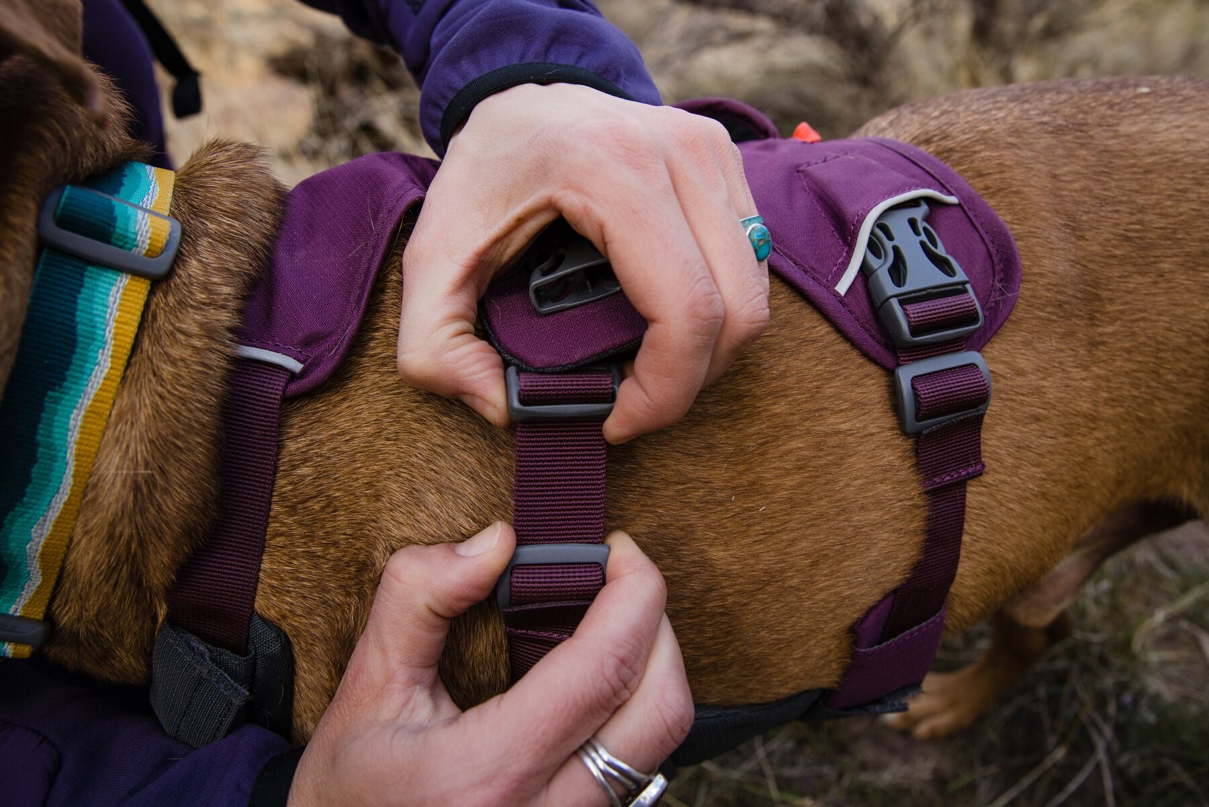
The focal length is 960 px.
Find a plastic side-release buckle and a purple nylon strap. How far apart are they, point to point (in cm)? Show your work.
Plastic side-release buckle: at (913, 275), depth: about 46.1 cm
Purple nylon strap: at (944, 486), depth: about 48.5 cm
Gap in the image plane: about 10.7 cm
Depth gap = 48.5 - 46.1 = 2.4 cm
Distance = sqrt(gap in the image plane^2 + depth gap^2) = sqrt(10.7^2 + 2.4^2) = 11.0 cm
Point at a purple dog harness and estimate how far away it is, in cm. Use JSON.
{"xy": [563, 396], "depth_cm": 41.7}
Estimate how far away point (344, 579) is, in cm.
44.4
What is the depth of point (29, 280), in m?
0.379
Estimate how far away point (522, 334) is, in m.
0.425
